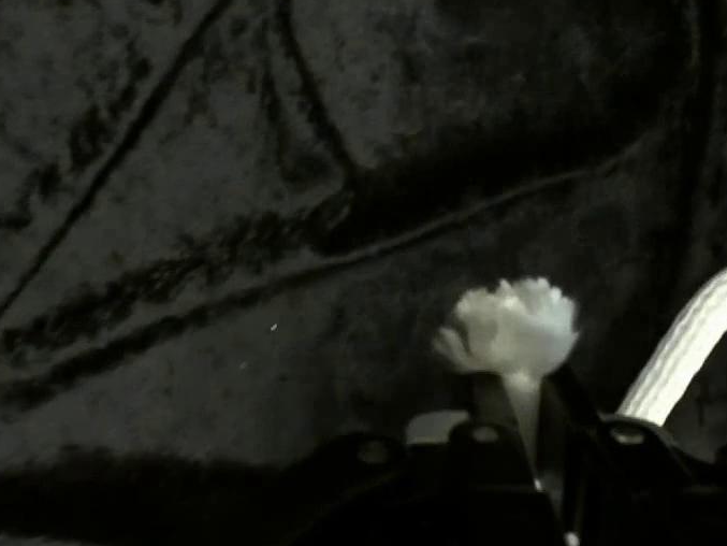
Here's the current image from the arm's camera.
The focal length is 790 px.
[request] Depth estimate for point [273, 71], please.
[reply] 0.228 m.
[request] What depth would a depth sensor at the camera report for point [317, 141]?
[reply] 0.232 m.
[request] Taking depth into account, what's the distance between point [122, 296] and point [278, 295]?
[reply] 0.047 m.
